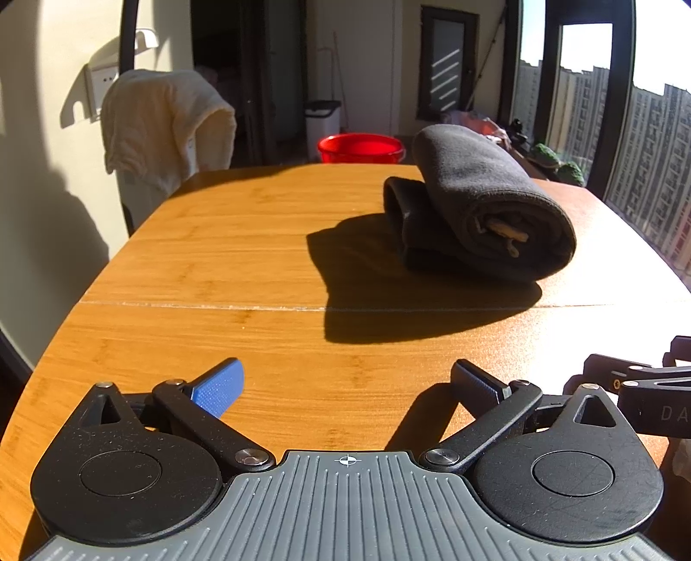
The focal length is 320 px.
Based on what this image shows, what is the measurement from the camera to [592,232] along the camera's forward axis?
0.28m

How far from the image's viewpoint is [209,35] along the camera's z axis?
1245 millimetres

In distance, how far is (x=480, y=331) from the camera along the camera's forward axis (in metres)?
0.18

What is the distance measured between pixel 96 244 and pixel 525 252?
2.294 ft

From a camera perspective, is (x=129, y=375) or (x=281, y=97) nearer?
(x=129, y=375)

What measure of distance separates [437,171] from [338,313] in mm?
113

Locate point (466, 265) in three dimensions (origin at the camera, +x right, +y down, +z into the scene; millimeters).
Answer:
(81, -12, 214)

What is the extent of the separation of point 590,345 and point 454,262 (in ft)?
0.38

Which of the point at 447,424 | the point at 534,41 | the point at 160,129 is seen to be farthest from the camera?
the point at 534,41

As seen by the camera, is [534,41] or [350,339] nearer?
[350,339]

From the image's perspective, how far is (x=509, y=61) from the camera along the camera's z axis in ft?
6.03

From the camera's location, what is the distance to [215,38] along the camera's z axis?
126.3 cm

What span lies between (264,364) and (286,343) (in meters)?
0.02

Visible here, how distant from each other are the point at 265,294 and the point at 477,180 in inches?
6.05

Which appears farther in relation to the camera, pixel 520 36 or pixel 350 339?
pixel 520 36

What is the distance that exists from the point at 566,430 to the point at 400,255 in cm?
19.1

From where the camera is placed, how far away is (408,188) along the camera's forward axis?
0.791 feet

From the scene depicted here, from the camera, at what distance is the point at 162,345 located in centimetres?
17.1

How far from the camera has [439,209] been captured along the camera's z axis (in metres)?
0.19

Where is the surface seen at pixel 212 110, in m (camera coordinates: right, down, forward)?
(-0.180, -0.225, 0.347)

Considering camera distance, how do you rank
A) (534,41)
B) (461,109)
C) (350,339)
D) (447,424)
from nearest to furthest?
(447,424) → (350,339) → (534,41) → (461,109)

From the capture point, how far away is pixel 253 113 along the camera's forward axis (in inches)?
50.60

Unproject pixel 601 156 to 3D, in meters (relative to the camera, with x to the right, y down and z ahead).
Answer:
(1.091, -0.550, 0.991)
